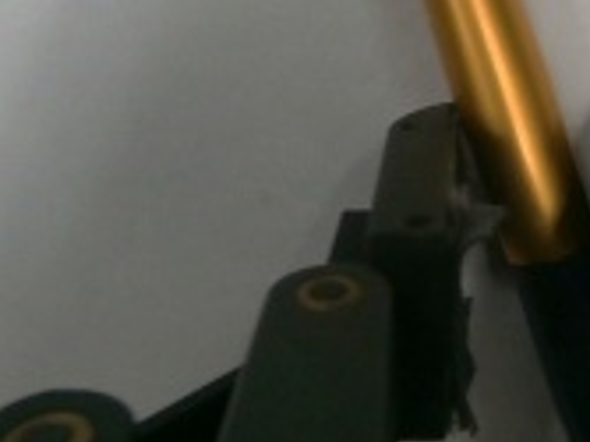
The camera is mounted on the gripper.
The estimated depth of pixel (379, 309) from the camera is 7 cm.
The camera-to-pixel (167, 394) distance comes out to 12 cm.
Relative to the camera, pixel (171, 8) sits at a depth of 11 cm.
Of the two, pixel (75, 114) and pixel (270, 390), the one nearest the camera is pixel (270, 390).
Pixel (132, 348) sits 12 cm from the camera.
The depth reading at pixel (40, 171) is 12 cm.
